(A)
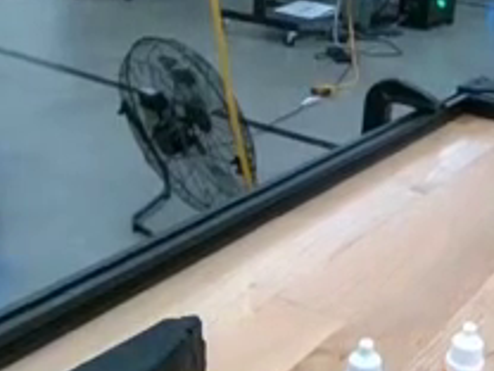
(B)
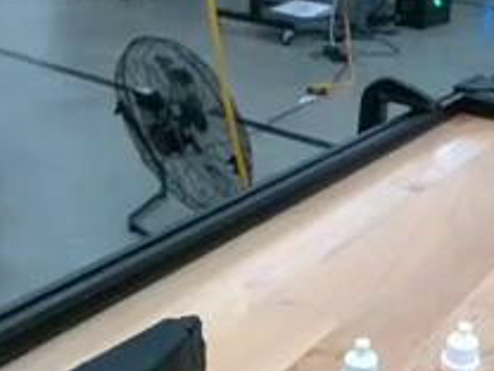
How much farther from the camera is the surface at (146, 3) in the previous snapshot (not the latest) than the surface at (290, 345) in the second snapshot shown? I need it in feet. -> 13.4 feet
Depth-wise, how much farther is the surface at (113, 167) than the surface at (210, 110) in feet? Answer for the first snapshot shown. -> 1.6 feet
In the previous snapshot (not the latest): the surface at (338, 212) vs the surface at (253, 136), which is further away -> the surface at (253, 136)
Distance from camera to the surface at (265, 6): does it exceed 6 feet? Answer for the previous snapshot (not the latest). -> yes
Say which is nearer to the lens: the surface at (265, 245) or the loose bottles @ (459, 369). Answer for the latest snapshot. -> the loose bottles @ (459, 369)
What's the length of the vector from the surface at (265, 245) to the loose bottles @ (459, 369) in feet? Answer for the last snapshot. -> 0.7 feet
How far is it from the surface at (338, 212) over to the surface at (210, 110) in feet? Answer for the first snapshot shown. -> 5.1 feet
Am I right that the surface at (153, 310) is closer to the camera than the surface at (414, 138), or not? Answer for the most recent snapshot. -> yes
